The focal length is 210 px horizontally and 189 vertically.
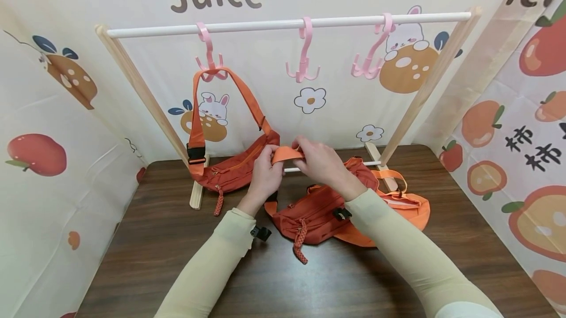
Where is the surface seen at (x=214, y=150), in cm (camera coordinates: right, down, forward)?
(-23.6, -3.4, 70.4)

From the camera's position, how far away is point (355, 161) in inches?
23.09

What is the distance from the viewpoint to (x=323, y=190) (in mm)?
562

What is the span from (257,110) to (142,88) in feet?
0.769

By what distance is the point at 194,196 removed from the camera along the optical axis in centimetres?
60.8

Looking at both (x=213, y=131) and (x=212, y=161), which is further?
(x=212, y=161)

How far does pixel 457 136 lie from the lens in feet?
1.961

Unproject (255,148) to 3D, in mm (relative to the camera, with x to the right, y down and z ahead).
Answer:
(-83, -37, 612)

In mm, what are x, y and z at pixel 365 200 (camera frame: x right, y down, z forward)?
(156, 86, 390)

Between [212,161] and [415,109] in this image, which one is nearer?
[415,109]

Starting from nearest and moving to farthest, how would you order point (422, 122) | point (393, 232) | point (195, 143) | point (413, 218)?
1. point (393, 232)
2. point (195, 143)
3. point (413, 218)
4. point (422, 122)

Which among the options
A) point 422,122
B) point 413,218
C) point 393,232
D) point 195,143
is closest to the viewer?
point 393,232

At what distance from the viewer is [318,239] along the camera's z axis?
498mm

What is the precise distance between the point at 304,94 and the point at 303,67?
138mm

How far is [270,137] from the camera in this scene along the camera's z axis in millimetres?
577

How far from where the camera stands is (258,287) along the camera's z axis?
0.453m

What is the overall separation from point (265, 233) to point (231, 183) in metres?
0.216

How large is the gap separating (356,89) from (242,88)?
1.003ft

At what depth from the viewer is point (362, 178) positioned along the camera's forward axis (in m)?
0.564

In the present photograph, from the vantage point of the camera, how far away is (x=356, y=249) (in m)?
0.523

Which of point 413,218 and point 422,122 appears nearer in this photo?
point 413,218

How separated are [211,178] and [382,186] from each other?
0.516 meters

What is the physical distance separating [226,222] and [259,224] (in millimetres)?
166
